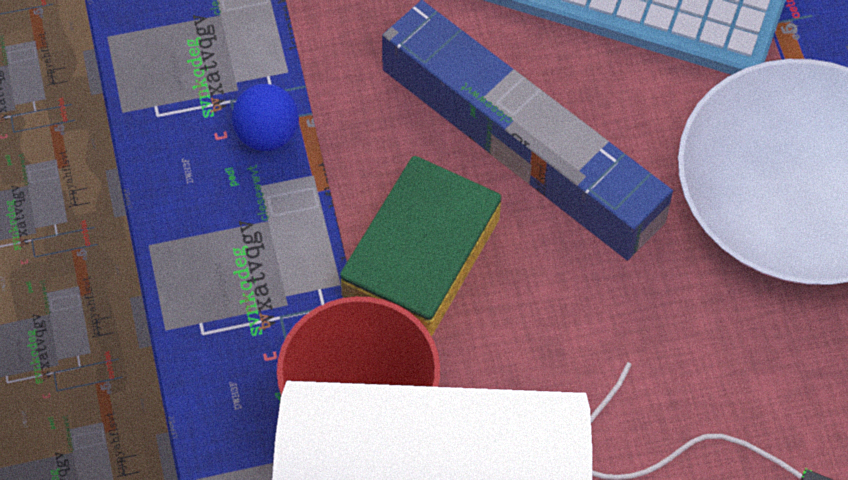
Estimate the distance between the camera and the sponge seen at (422,241). Report lengths in meters. Roughly is fine.
~1.3 m.
What's the z-distance of the box seen at (526,130) from the camera? Report lengths in meters. Roughly is fine.
~1.3 m.
From this vantage point, how far off is the spot at (354,338)? Report lengths in meters. Roughly is fine.
~1.2 m.
Give the depth of the ball seen at (265,117) relative to the camera. Report lengths in meters. Roughly is fine.
~1.3 m.
From where the camera stands, is the spot at (707,43) or the spot at (125,334) closer?
The spot at (707,43).
How far are the sponge seen at (422,241) and the spot at (354,338) from each other? Report lengths in meters. Roughly is fine.
~0.1 m.
